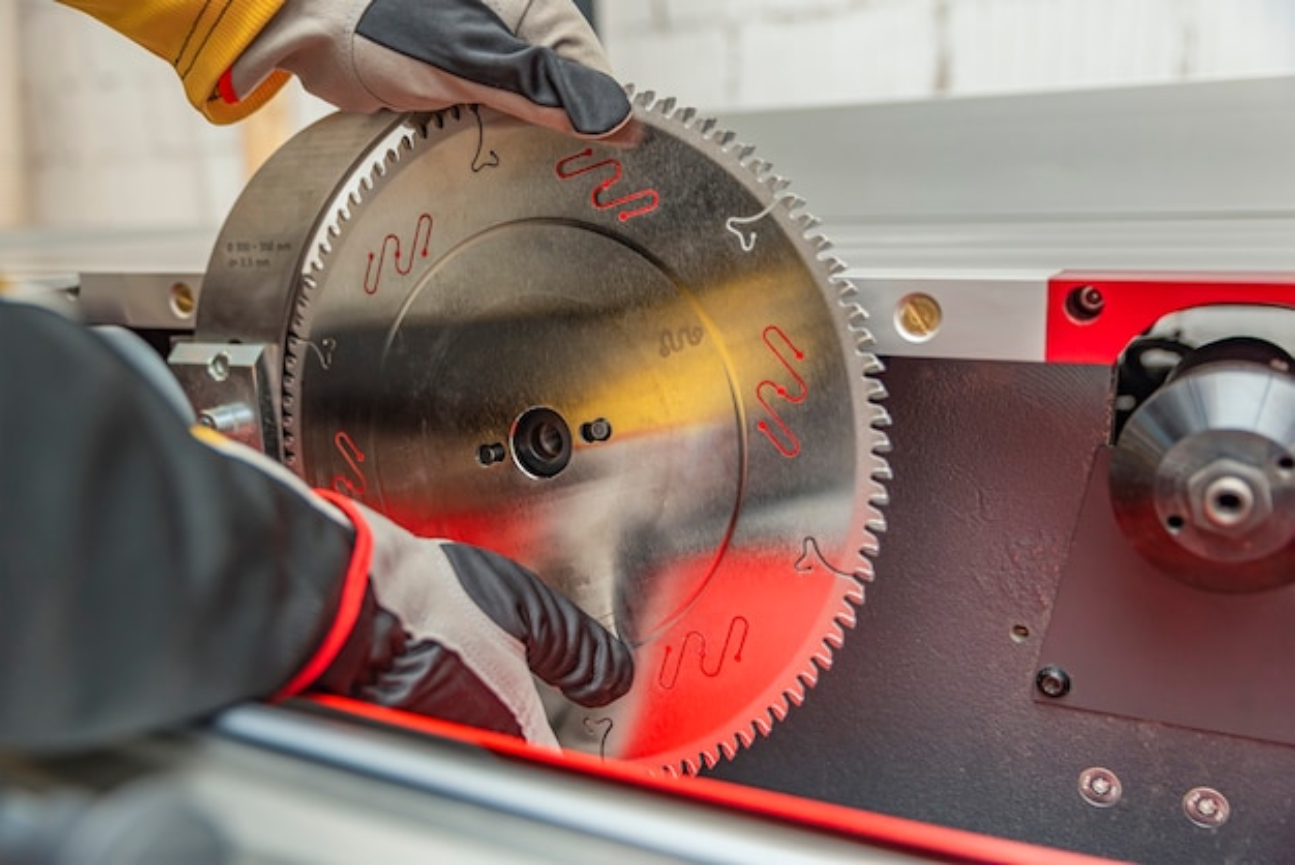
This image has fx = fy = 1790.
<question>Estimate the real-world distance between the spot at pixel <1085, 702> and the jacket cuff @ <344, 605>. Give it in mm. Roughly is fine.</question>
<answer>407</answer>
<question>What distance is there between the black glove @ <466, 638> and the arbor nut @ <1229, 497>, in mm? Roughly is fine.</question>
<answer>381</answer>
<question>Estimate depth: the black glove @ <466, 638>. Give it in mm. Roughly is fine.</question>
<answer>920</answer>
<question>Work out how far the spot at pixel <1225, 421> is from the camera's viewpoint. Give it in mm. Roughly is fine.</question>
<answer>840</answer>
